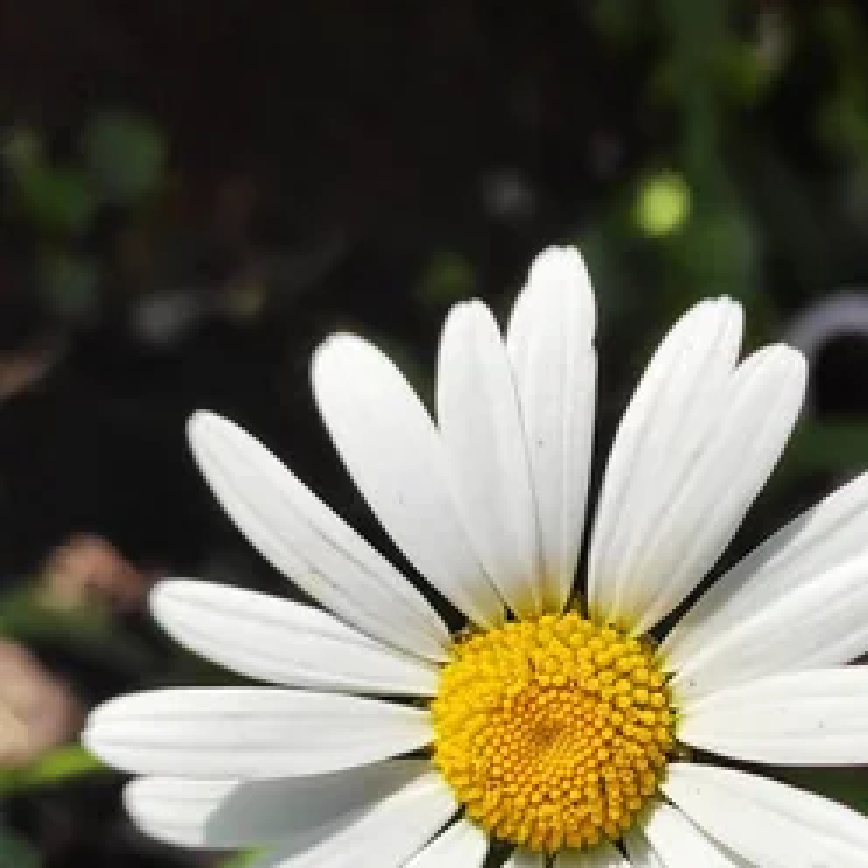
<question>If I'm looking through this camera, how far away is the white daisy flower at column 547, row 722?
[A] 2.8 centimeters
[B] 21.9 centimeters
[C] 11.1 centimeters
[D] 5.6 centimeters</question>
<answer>B</answer>
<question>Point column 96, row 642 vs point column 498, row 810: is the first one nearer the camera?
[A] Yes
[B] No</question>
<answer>B</answer>
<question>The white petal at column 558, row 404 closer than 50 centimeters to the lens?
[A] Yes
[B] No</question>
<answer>A</answer>
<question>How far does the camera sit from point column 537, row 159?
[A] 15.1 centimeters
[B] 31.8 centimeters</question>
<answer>B</answer>
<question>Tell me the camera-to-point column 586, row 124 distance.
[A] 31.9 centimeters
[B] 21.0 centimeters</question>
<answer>A</answer>
